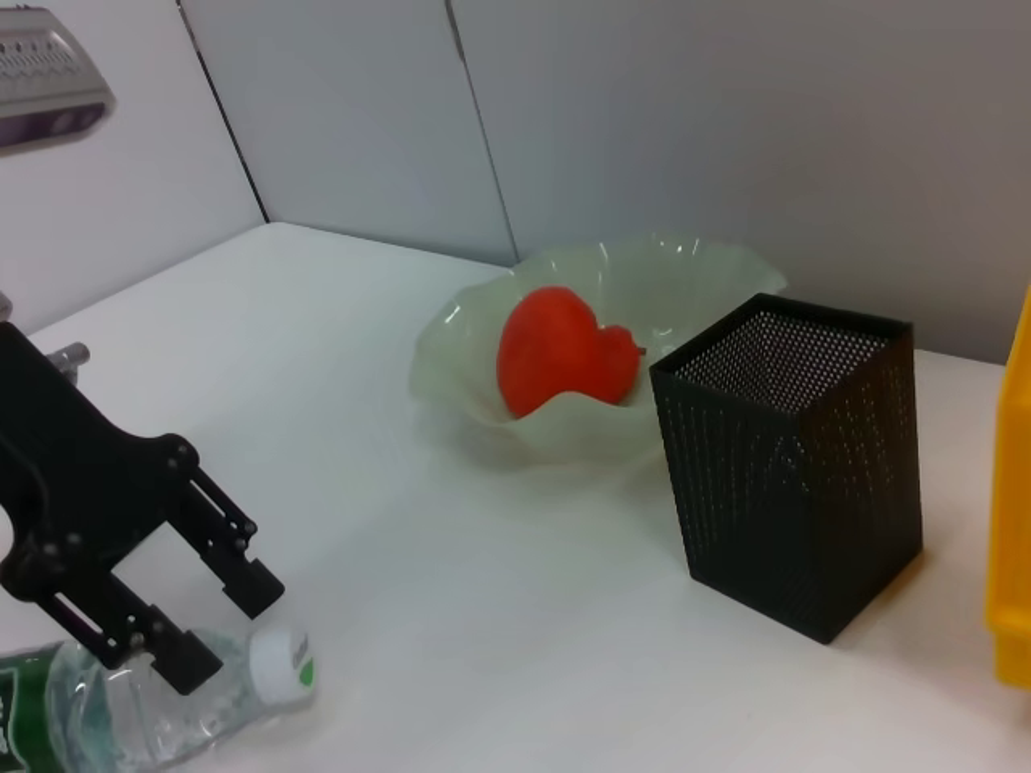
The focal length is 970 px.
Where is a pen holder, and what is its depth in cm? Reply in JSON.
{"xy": [770, 382], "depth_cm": 43.4}
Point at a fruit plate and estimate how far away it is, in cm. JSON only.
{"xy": [661, 285], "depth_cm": 62.6}
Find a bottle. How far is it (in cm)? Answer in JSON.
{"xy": [73, 715], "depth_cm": 38.4}
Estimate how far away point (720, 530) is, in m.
0.401
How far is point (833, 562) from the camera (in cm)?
37.3
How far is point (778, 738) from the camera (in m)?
0.357
